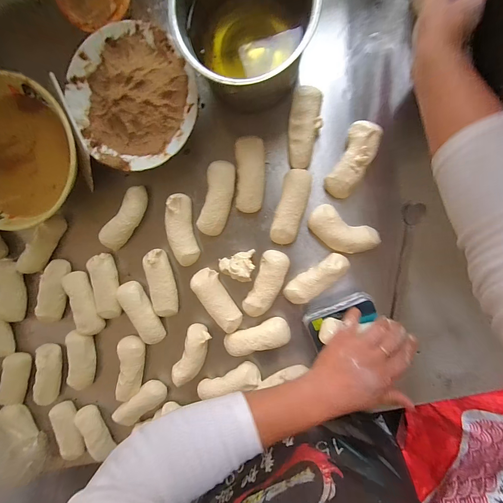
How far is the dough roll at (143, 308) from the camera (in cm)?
44.5
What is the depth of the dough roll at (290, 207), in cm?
39.2
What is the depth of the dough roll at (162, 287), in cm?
44.0
